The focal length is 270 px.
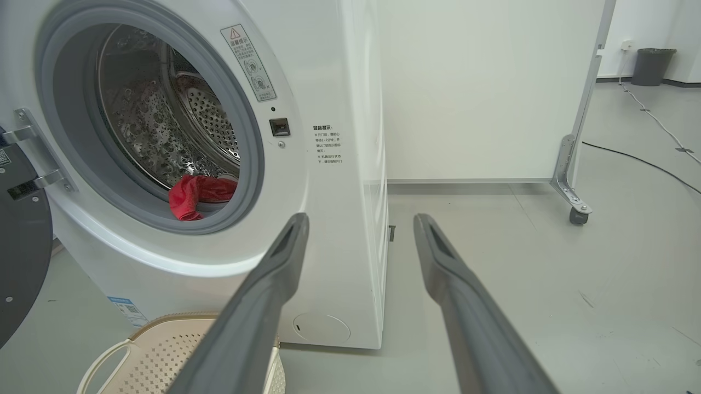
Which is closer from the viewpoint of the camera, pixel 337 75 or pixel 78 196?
pixel 337 75

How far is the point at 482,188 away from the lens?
1.027 meters

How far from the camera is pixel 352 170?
12.31 inches

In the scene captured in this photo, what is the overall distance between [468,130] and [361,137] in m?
0.676

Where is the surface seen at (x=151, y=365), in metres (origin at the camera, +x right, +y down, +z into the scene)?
(-0.358, 0.307, 0.471)

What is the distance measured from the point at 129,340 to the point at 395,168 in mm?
829

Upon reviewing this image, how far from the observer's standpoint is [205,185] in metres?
0.490

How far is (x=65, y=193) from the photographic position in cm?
41.9

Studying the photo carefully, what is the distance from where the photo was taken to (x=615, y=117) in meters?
1.522

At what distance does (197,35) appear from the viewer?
0.908 ft

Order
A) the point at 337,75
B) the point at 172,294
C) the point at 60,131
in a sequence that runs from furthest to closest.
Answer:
the point at 172,294, the point at 60,131, the point at 337,75

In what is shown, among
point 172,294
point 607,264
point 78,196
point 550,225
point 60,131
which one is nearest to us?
point 60,131

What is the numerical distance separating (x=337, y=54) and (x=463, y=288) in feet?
0.793

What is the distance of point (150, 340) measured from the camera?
0.475 meters

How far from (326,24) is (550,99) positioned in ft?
2.653

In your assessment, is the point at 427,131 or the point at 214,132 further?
the point at 427,131

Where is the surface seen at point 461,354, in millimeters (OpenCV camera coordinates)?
(27, 38, 64)

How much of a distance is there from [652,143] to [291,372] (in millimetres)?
1779

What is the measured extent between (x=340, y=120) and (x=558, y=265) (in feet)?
2.327

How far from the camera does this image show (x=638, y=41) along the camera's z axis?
6.923 ft

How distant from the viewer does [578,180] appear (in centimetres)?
100.6

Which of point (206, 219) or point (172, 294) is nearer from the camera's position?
point (206, 219)

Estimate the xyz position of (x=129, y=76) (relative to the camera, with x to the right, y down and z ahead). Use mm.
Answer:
(-451, -245, 537)
